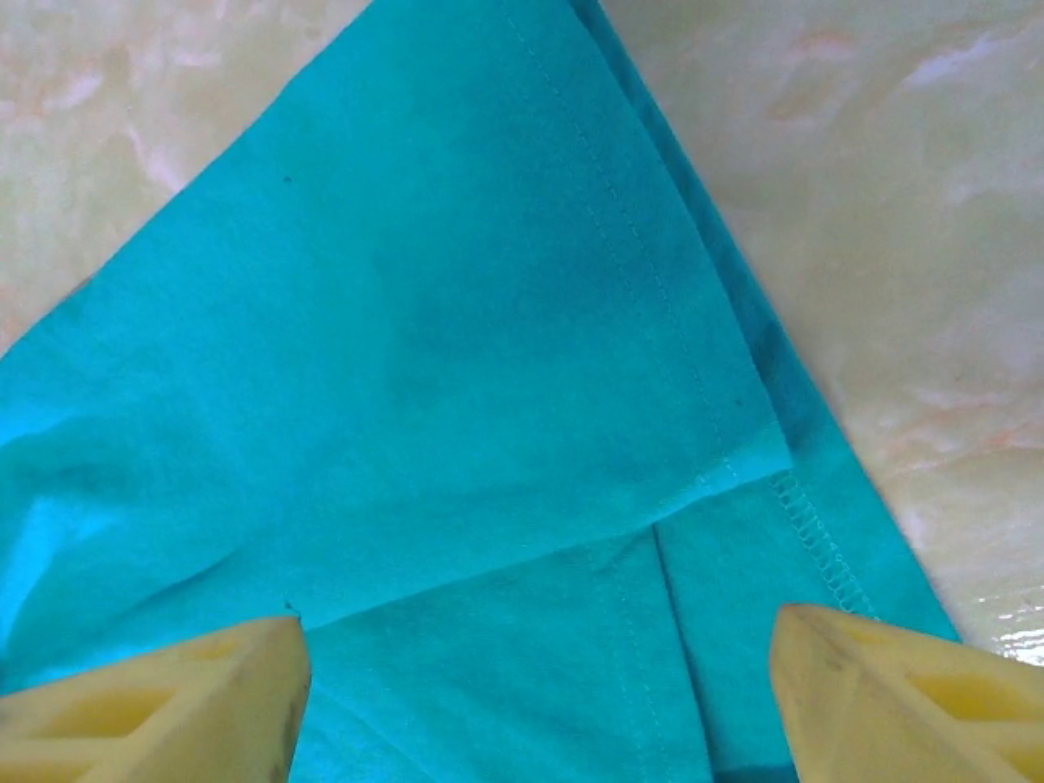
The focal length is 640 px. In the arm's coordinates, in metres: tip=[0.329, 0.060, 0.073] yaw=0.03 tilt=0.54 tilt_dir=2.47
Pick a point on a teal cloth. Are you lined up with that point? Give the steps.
Teal cloth: at (441, 382)
Where the gripper would land: (641, 529)
Error right in the picture ≈ -0.050 m
Error up in the picture ≈ 0.033 m
Picture right, in the arm's axes = (cos(yaw), sin(yaw)) = (cos(0.03), sin(0.03)) = (1.000, 0.030)
Picture up, in the arm's axes = (-sin(yaw), cos(yaw)) = (-0.030, 1.000)
Move = error right × picture right + error up × picture up = -0.050 × (1.000, 0.030) + 0.033 × (-0.030, 1.000) = (-0.051, 0.032) m
Goal = tip + move = (0.329, 0.060) + (-0.051, 0.032) = (0.278, 0.092) m
Distance to move = √((-0.051)² + 0.032²) = 0.060 m
Lined up (within 0.02 m)? 0.060 ≥ 0.02, so no
